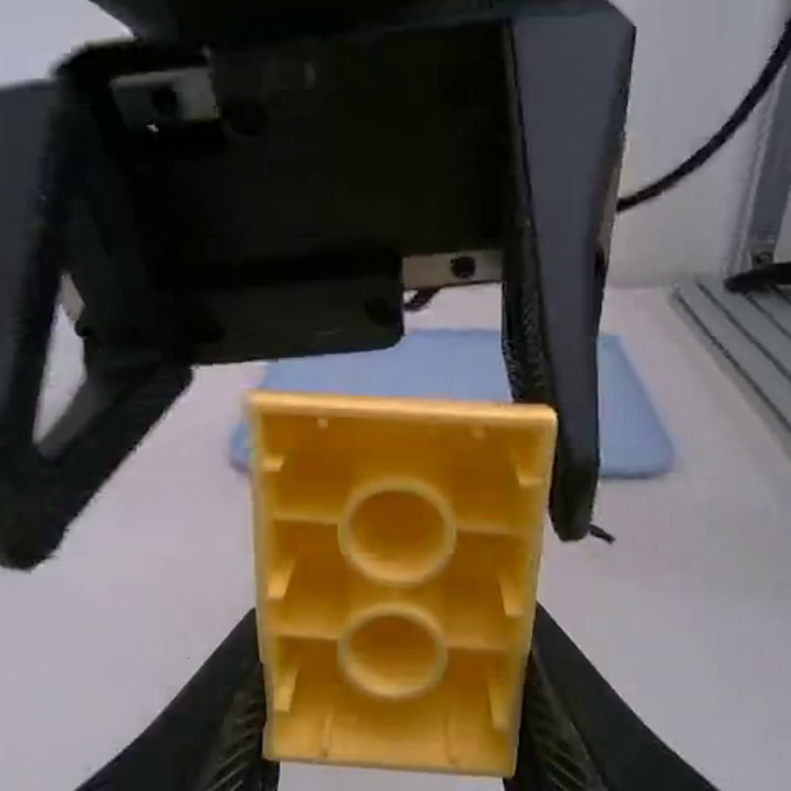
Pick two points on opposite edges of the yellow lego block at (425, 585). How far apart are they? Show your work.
Real span ≈ 3.3 cm
Edge pixels: (256, 576), (536, 592)
Span in pixels = √((536 - 256)² + (592 - 576)²) = 280 px
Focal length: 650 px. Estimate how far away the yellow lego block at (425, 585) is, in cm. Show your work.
Depth = focal length × real span / span in pixels = 650 × 3.3 / 280 = 7.7 cm
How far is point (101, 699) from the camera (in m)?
0.37
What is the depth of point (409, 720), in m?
0.08
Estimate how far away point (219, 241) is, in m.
0.14
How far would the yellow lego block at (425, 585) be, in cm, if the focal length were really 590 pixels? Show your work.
Depth = focal length × real span / span in pixels = 590 × 3.3 / 280 = 7.0 cm
